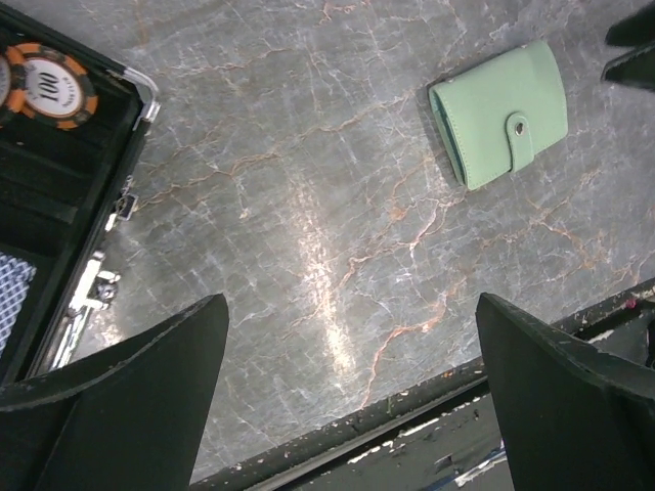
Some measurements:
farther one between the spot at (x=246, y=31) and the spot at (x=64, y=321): spot at (x=246, y=31)
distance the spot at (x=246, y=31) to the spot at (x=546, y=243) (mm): 285
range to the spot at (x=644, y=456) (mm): 60
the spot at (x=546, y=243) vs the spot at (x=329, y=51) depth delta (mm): 88
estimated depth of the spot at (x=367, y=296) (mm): 313
